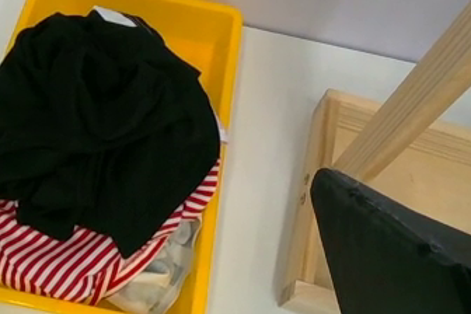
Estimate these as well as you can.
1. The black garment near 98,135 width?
19.6 centimeters
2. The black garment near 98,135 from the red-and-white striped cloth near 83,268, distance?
11.3 centimeters
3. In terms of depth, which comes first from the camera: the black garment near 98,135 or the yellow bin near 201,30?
The black garment
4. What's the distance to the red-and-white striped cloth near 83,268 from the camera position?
44.1 centimeters
